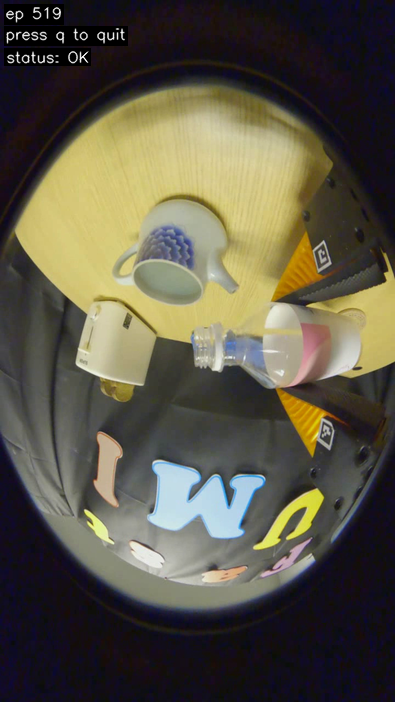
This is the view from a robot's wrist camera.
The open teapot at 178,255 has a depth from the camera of 0.087m.
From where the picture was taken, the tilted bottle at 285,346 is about 0.094m away.
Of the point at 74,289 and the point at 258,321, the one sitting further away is the point at 74,289.
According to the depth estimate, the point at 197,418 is 0.487m from the camera.
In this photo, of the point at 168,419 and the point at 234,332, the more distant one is the point at 168,419.
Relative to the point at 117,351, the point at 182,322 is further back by 0.068m.
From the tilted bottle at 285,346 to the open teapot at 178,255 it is 0.088m.
